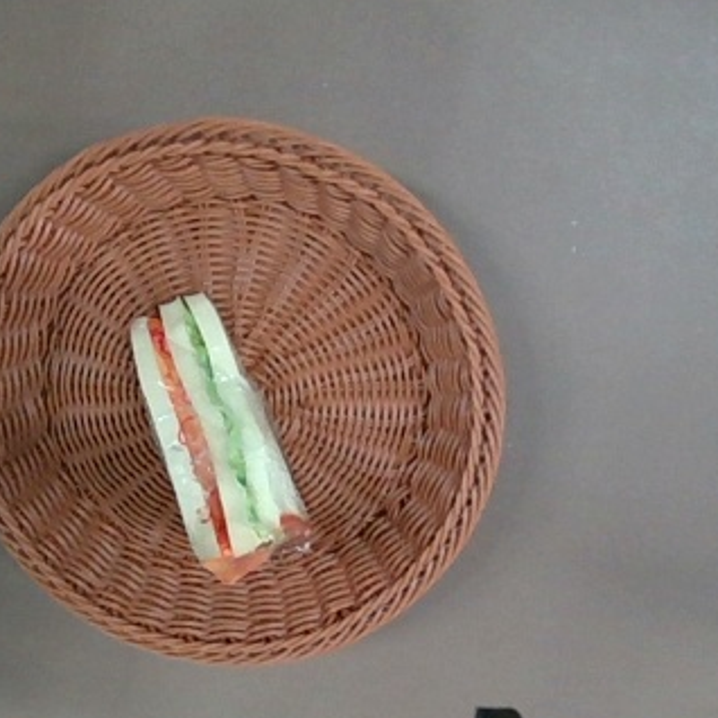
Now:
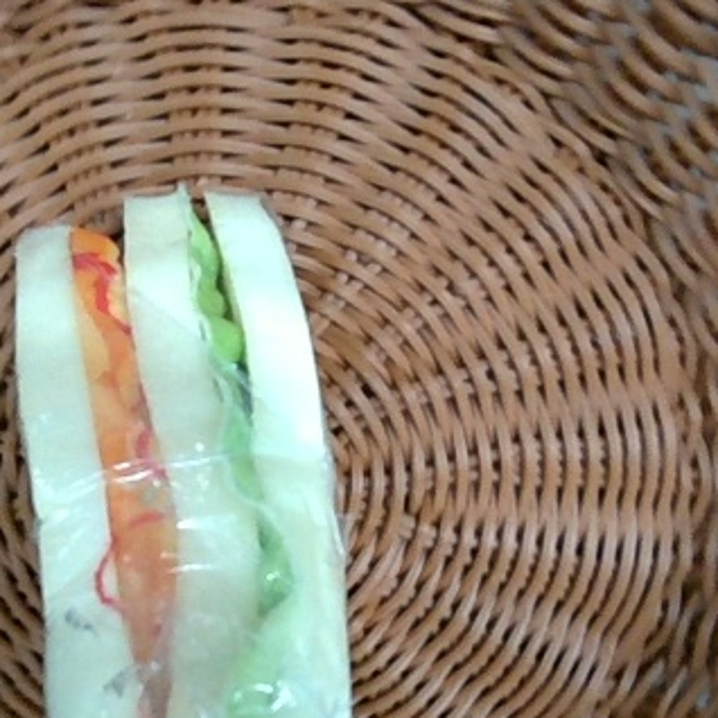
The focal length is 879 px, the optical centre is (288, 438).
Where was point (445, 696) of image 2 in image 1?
[325, 478]
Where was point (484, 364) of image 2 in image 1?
[321, 346]
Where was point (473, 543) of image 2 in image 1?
[327, 416]
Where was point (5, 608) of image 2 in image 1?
[144, 455]
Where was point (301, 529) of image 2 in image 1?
[236, 412]
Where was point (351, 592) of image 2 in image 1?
[280, 438]
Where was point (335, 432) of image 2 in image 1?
[267, 377]
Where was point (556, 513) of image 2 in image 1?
[360, 402]
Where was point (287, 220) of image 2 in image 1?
[241, 291]
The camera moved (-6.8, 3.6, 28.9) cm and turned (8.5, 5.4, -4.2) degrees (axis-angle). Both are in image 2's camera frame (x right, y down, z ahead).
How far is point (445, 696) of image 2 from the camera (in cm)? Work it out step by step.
Same point in image 1: (325, 478)
Lens distortion: small
With the camera's turn undone = (325, 478) rotated by (-8.5, -5.4, 4.2) degrees = (234, 610)
Shift in x = 234 − 445 = -211 px
Pixels from centre = 234 − 288 = -54 px
Depth = (focal length × move right − pixels from centre × move ahead) / shift = (879 × (-6.8) − (-54) × 28.9) / (-211) = (-5977.2 − (-1560.6)) / (-211) = -4416.6 / (-211) = 20.9 cm
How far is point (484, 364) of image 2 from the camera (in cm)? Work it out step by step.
Same point in image 1: (321, 346)
Lens distortion: small
With the camera's turn undone = (321, 346) rotated by (-8.5, -5.4, 4.2) degrees = (240, 476)
Shift in x = 240 − 484 = -244 px
Pixels from centre = 240 − 288 = -48 px
Depth = (focal length × move right − pixels from centre × move ahead) / shift = (879 × (-6.8) − (-48) × 28.9) / (-244) = (-5977.2 − (-1387.2)) / (-244) = -4590 / (-244) = 18.8 cm
